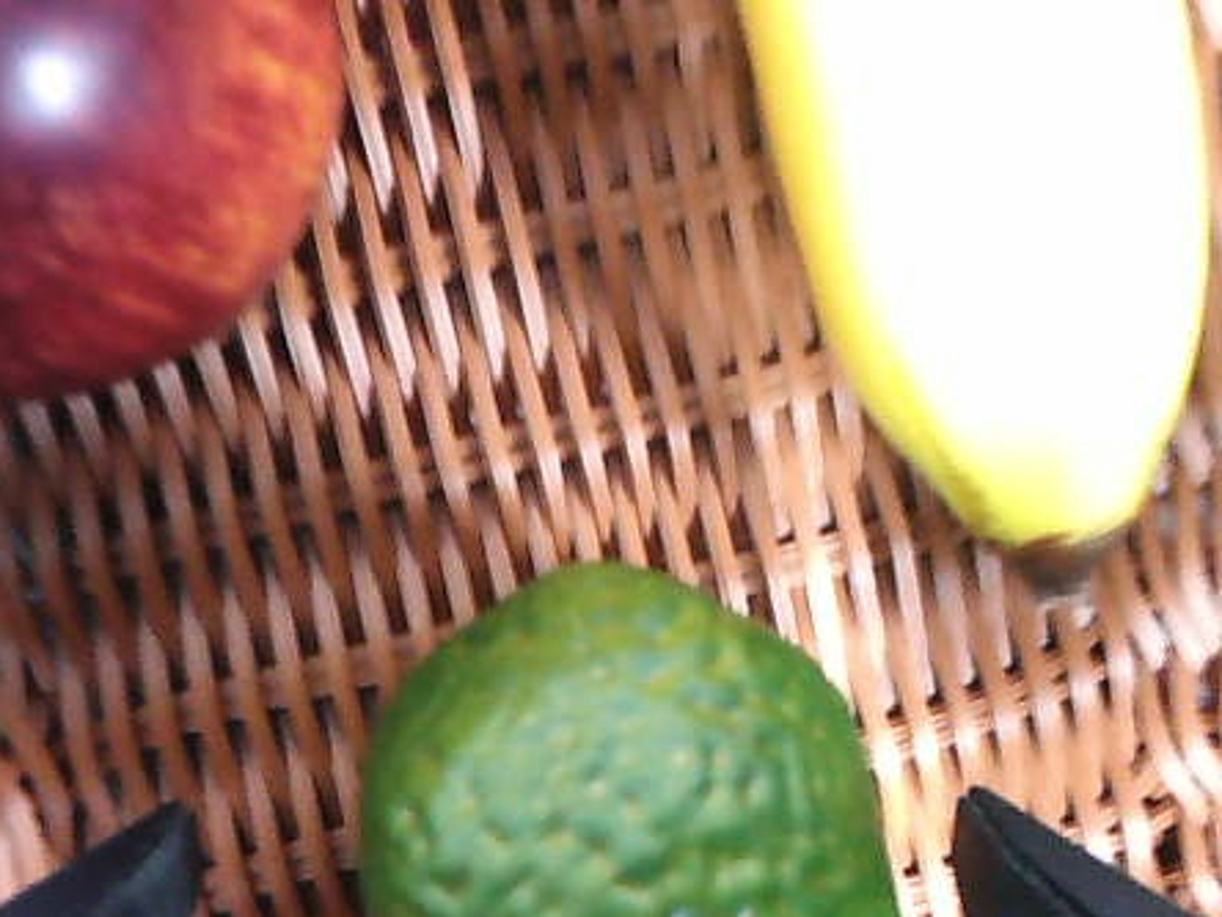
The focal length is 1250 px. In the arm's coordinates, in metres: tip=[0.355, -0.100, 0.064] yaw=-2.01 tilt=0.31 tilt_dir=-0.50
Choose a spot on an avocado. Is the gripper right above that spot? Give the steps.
Avocado: pixel (631, 907)
Spot straight below the gripper: (592, 830)
Gap right in the picture ≈ 0.003 m
Gap up in the picture ≈ -0.002 m
Picture right, in the arm's axes = (cos(yaw), sin(yaw)) = (cos(-2.01), sin(-2.01)) = (-0.425, -0.905)
Picture up, in the arm's axes = (-sin(yaw), cos(yaw)) = (0.905, -0.425)
Move = gap right · picture right + gap up · picture up = 0.003 · (-0.425, -0.905) + (-0.002) · (0.905, -0.425) = (-0.003, -0.002) m
Target = tip + move = (0.355, -0.100) + (-0.003, -0.002) = (0.352, -0.102) m
Length of the move = √((-0.003)² + (-0.002)²) = 0.004 m
Lined up (within 0.02 m)? 0.004 < 0.02, so yes
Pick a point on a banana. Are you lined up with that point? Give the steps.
Banana: pixel (967, 34)
Spot straight below the gripper: (592, 830)
Gap right in the picture ≈ 0.034 m
Gap up in the picture ≈ 0.074 m
Picture right, in the arm's axes = (cos(yaw), sin(yaw)) = (cos(-2.01), sin(-2.01)) = (-0.425, -0.905)
Picture up, in the arm's axes = (-sin(yaw), cos(yaw)) = (0.905, -0.425)
Move = gap right · picture right + gap up · picture up = 0.034 · (-0.425, -0.905) + 0.074 · (0.905, -0.425) = (0.053, -0.062) m
Target = tip + move = (0.355, -0.100) + (0.053, -0.062) = (0.408, -0.162) m
Length of the move = √(0.053² + (-0.062)²) = 0.082 m
Lined up (within 0.02 m)? 0.082 ≥ 0.02, so no
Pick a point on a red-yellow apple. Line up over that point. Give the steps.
Red-yellow apple: pixel (15, 114)
Spot straight below the gripper: (592, 830)
Gap right in the picture ≈ -0.043 m
Gap up in the picture ≈ 0.063 m
Picture right, in the arm's axes = (cos(yaw), sin(yaw)) = (cos(-2.01), sin(-2.01)) = (-0.425, -0.905)
Picture up, in the arm's axes = (-sin(yaw), cos(yaw)) = (0.905, -0.425)
Move = gap right · picture right + gap up · picture up = -0.043 · (-0.425, -0.905) + 0.063 · (0.905, -0.425) = (0.075, 0.012) m
Target = tip + move = (0.355, -0.100) + (0.075, 0.012) = (0.430, -0.088) m
Length of the move = √(0.075² + 0.012²) = 0.076 m
Lined up before moving (within 0.02 m)? 0.076 ≥ 0.02, so no
